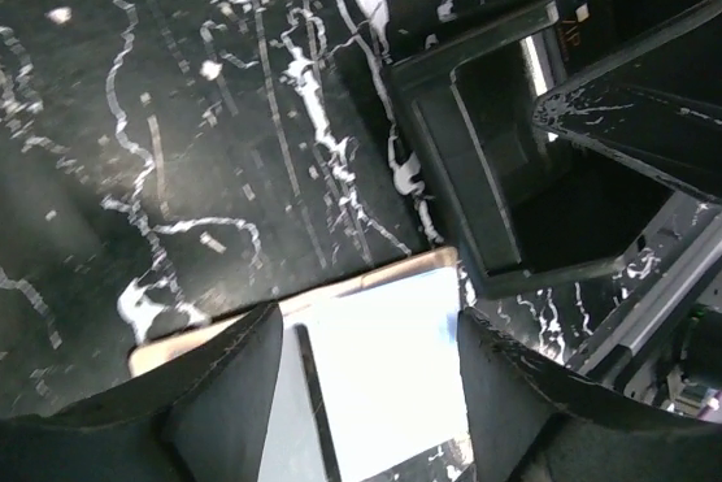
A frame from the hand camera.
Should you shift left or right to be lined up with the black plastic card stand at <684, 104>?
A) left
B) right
B)
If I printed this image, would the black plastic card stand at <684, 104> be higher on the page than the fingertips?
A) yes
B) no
A)
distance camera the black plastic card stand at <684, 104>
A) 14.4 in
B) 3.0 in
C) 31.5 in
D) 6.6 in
D)
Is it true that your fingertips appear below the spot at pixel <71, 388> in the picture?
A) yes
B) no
B)
